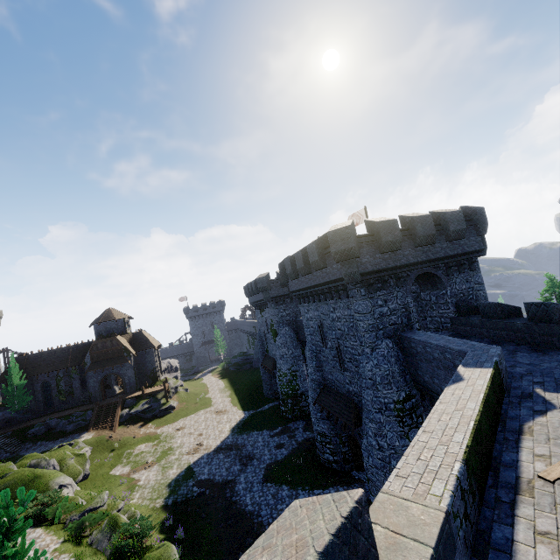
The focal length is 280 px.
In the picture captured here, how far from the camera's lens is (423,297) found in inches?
778

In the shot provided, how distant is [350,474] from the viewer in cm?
2094

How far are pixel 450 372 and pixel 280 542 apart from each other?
38.1ft

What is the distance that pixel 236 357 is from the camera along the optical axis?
6619 cm

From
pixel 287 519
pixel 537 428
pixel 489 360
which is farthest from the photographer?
pixel 489 360

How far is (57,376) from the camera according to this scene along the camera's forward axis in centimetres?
4303

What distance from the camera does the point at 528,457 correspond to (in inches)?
235

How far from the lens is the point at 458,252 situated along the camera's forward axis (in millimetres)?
17844

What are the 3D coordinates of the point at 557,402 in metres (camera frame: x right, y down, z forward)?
(7.70, 3.41, 7.76)

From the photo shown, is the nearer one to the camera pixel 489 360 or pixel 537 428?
pixel 537 428

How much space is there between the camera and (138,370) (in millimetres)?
46438

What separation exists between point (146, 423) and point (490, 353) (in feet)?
137

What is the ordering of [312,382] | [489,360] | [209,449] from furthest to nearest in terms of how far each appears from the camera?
[209,449] → [312,382] → [489,360]

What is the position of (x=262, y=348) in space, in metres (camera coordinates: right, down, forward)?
(-2.57, 10.35, 42.19)

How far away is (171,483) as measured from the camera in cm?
2388

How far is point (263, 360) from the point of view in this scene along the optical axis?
40719 millimetres

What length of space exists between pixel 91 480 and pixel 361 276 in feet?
104

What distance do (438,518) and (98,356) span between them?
4955cm

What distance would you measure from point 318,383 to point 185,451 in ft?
55.9

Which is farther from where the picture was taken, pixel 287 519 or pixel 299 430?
pixel 299 430

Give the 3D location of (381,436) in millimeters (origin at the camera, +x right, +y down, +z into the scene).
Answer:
(5482, 8472, 15188)

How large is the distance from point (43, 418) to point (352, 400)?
44249 mm

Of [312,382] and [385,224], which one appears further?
[312,382]
